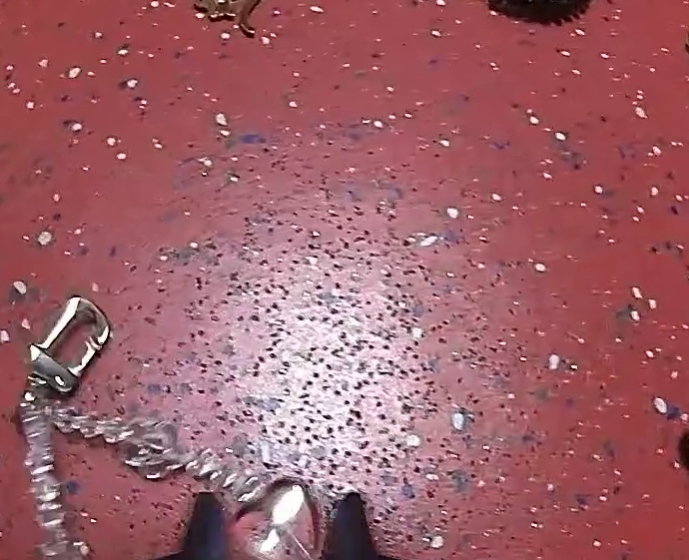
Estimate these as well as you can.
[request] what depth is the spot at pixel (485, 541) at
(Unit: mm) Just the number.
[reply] 126
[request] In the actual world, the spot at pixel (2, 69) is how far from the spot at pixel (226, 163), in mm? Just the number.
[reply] 85
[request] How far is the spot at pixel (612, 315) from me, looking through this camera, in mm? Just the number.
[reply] 153
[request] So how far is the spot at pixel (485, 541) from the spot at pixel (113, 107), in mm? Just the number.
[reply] 149
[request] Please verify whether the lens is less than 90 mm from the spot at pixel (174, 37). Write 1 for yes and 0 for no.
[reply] 0
